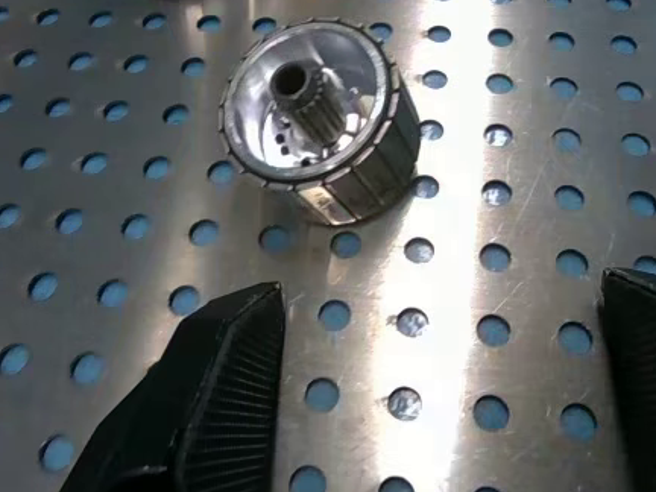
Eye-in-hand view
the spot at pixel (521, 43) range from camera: 13.2 centimetres
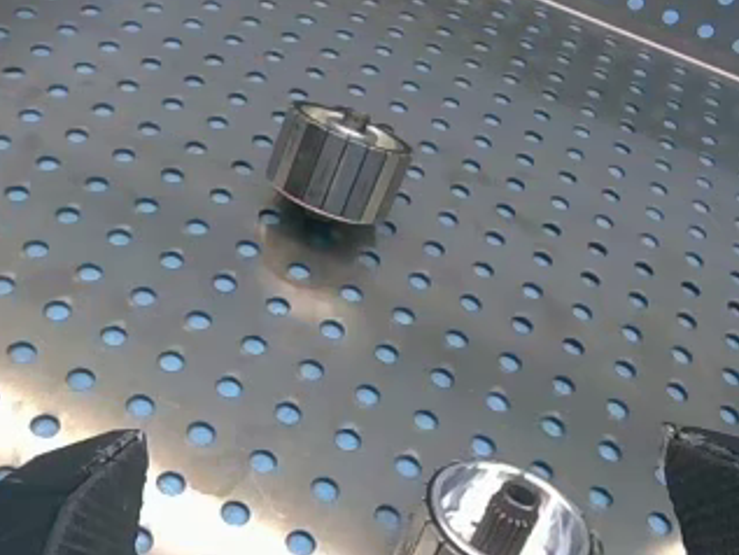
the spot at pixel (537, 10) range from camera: 43.3 centimetres
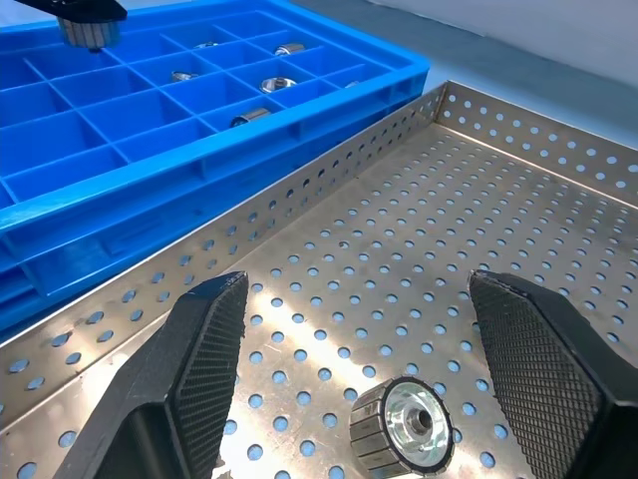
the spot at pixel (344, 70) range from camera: 35.5 centimetres
